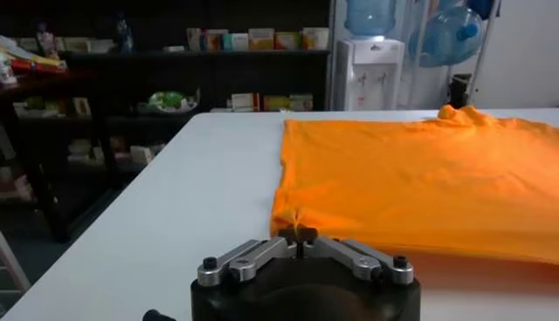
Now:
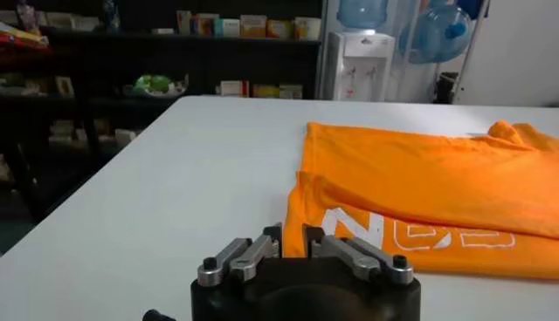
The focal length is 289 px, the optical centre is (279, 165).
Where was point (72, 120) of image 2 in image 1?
[89, 139]
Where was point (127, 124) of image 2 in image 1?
[142, 139]
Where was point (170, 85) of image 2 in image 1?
[182, 100]
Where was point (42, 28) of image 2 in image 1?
[60, 53]
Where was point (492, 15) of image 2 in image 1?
[504, 15]
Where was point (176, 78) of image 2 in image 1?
[188, 94]
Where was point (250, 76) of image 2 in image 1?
[260, 88]
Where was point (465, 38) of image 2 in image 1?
[477, 39]
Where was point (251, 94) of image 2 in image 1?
[261, 106]
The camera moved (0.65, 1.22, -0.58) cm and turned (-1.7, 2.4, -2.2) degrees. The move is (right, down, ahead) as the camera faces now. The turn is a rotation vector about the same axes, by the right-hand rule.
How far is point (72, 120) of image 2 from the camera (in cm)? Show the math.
Same point in image 1: (89, 139)
Lens distortion: small
With the camera's turn undone = (89, 139) rotated by (1.7, -2.4, 2.2) degrees = (72, 122)
Shift in y = 122 − 120 = 2 px, too small to triangulate
Depth ≈ 198.7 cm
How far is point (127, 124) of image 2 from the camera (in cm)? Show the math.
Same point in image 1: (142, 139)
Lens distortion: small
With the camera's turn undone = (142, 139) rotated by (1.7, -2.4, 2.2) degrees = (128, 124)
Shift in x = 128 − 127 = 1 px, too small to triangulate
Depth ≈ 201.3 cm
